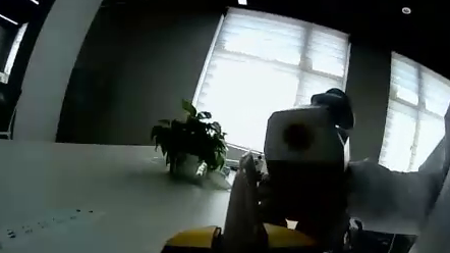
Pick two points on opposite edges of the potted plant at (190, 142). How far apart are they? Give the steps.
Real size ≈ 31.9 cm
Edges: (170, 120), (214, 170)
Apparent size = sqrt((214 - 170)^2 + (170 - 120)^2) = 67 px
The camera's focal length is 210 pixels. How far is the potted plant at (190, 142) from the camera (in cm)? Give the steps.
Depth = focal length * real size / apparent size = 210 * 31.9 / 67 = 100.0 cm
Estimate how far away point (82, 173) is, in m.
0.562
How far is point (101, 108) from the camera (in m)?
2.606
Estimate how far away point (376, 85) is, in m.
2.390
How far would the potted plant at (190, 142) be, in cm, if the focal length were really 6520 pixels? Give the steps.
Depth = focal length * real size / apparent size = 6520 * 31.9 / 67 = 3104.3 cm
